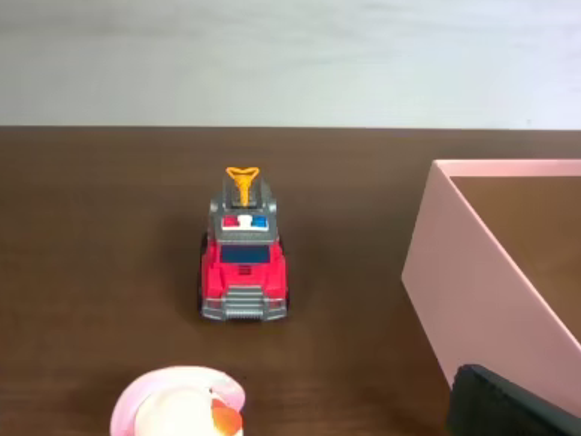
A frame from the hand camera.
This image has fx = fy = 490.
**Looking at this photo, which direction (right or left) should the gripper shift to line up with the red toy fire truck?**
right

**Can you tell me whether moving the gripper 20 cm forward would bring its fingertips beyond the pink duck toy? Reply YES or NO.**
YES

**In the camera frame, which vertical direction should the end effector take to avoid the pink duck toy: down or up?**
up

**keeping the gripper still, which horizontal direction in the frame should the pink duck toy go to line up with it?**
right

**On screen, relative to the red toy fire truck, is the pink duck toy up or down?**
down

